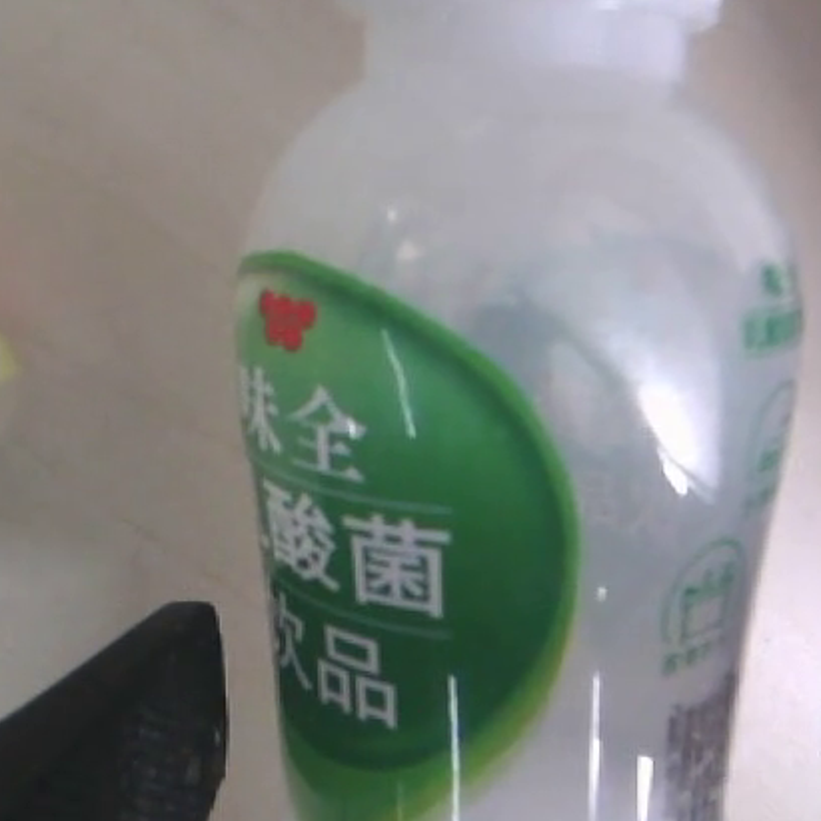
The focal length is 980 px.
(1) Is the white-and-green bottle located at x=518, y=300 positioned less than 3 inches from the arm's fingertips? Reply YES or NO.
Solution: YES
